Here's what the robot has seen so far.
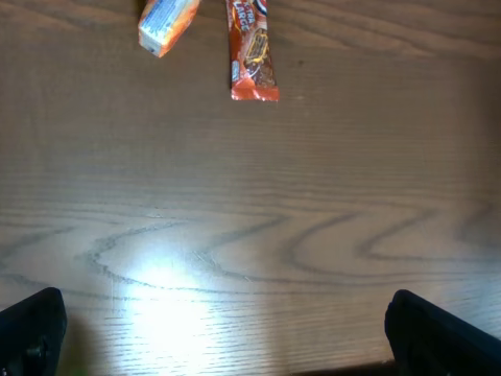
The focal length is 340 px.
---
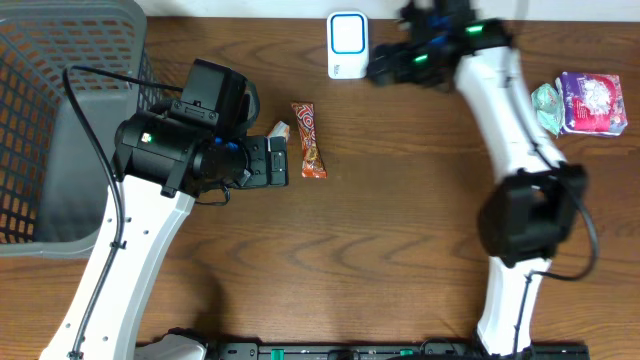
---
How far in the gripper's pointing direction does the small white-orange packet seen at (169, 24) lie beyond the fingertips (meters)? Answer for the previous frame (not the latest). 0.225 m
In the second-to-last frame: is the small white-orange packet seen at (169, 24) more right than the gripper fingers No
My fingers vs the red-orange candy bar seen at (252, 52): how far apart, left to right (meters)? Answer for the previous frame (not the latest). 0.025 m to the right
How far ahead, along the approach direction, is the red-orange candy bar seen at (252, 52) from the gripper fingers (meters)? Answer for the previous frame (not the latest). 0.261 m
